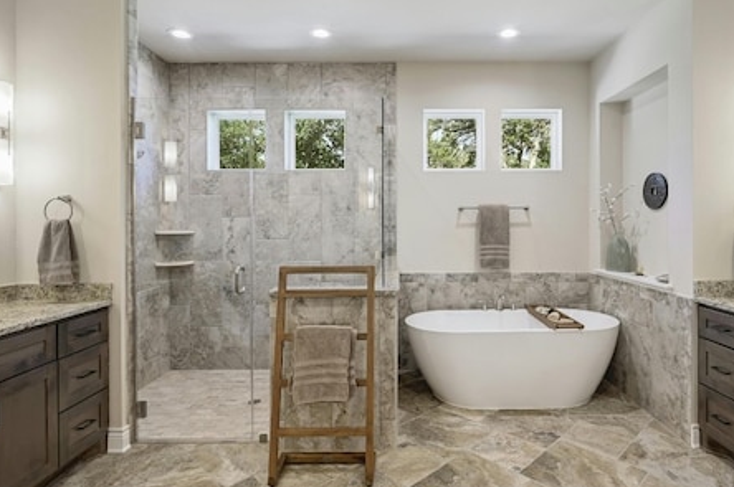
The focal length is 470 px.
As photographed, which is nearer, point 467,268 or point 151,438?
point 151,438

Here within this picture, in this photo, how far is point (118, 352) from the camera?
2.75 metres

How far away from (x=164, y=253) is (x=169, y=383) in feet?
3.39

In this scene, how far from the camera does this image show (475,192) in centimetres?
402

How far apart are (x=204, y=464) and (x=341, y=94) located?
9.57 feet

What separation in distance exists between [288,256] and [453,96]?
2181 millimetres

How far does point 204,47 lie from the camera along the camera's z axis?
3732mm

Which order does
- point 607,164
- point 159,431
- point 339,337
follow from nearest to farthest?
point 339,337, point 159,431, point 607,164

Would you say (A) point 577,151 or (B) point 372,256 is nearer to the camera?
(B) point 372,256

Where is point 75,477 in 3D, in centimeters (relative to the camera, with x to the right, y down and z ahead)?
(-145, 117, 250)

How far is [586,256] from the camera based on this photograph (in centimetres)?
396

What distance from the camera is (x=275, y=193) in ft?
9.22

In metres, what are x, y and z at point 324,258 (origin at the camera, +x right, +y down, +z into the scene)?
(-0.24, 0.08, 2.76)

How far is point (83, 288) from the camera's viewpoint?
274 cm

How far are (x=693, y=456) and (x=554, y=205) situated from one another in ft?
7.00

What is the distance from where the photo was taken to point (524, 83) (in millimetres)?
3934

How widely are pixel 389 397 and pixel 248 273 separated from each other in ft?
3.60

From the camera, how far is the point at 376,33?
3.40 meters

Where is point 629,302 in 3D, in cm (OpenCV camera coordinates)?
(190, 43, 325)

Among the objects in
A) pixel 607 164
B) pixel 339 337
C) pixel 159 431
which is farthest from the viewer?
pixel 607 164

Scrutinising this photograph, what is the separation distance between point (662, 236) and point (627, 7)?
5.13 feet

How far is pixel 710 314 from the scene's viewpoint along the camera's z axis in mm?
2431

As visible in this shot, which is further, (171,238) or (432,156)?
(432,156)
